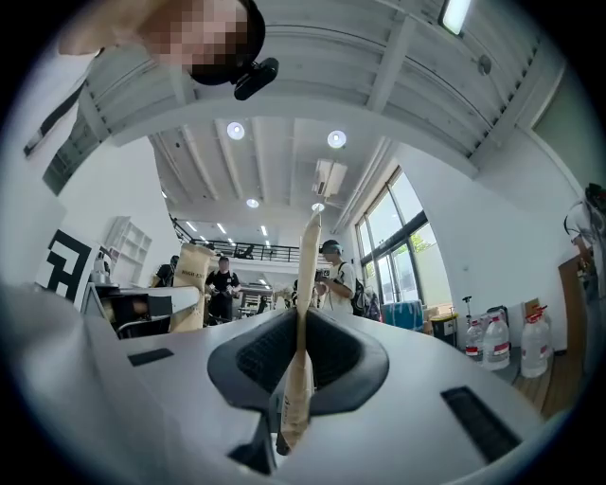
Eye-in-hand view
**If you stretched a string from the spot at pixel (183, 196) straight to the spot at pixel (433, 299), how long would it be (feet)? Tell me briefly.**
Around 34.2 feet, point to point.

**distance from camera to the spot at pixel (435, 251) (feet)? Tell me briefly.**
7.7 feet from the camera.

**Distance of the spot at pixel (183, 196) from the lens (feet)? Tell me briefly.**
About 19.9 feet from the camera.

